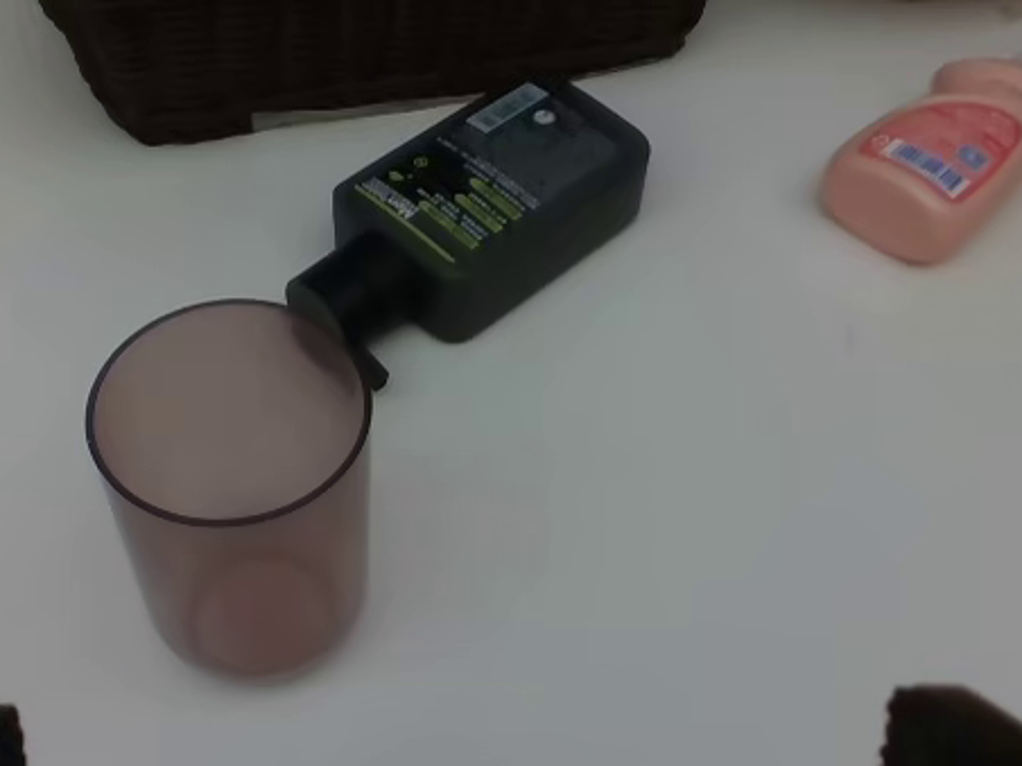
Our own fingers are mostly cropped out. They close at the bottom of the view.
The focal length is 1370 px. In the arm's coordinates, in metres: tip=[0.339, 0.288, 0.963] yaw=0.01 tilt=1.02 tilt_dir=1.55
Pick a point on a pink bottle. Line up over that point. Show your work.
Pink bottle: pixel (932, 161)
Spot straight below the gripper: below the image
Gap right in the image ≈ 0.190 m
Gap up in the image ≈ 0.297 m
Image right, in the arm's axes = (cos(yaw), sin(yaw)) = (cos(0.01), sin(0.01)) = (1.000, 0.010)
Image up, in the arm's axes = (-sin(yaw), cos(yaw)) = (-0.010, 1.000)
Move = gap right * image right + gap up * image up = 0.190 * (1.000, 0.010) + 0.297 * (-0.010, 1.000) = (0.187, 0.299) m
Goal = tip + move = (0.339, 0.288) + (0.187, 0.299) = (0.526, 0.587) m
Distance to move = sqrt(0.187^2 + 0.299^2) = 0.353 m
Lined up already (within 0.02 m)? 0.353 >= 0.02, so no
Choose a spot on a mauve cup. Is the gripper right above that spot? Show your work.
Mauve cup: pixel (231, 477)
Spot straight below the gripper: below the image
Gap right in the image ≈ -0.043 m
Gap up in the image ≈ 0.160 m
Image right, in the arm's axes = (cos(yaw), sin(yaw)) = (cos(0.01), sin(0.01)) = (1.000, 0.010)
Image up, in the arm's axes = (-sin(yaw), cos(yaw)) = (-0.010, 1.000)
Move = gap right * image right + gap up * image up = -0.043 * (1.000, 0.010) + 0.160 * (-0.010, 1.000) = (-0.045, 0.160) m
Goal = tip + move = (0.339, 0.288) + (-0.045, 0.160) = (0.294, 0.448) m
Distance to move = sqrt((-0.045)^2 + 0.160^2) = 0.166 m
Lined up (within 0.02 m)? 0.166 >= 0.02, so no
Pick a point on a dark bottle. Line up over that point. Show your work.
Dark bottle: pixel (480, 204)
Spot straight below the gripper: below the image
Gap right in the image ≈ 0.032 m
Gap up in the image ≈ 0.272 m
Image right, in the arm's axes = (cos(yaw), sin(yaw)) = (cos(0.01), sin(0.01)) = (1.000, 0.010)
Image up, in the arm's axes = (-sin(yaw), cos(yaw)) = (-0.010, 1.000)
Move = gap right * image right + gap up * image up = 0.032 * (1.000, 0.010) + 0.272 * (-0.010, 1.000) = (0.029, 0.272) m
Goal = tip + move = (0.339, 0.288) + (0.029, 0.272) = (0.368, 0.560) m
Distance to move = sqrt(0.029^2 + 0.272^2) = 0.274 m
Lined up already (within 0.02 m)? 0.274 >= 0.02, so no
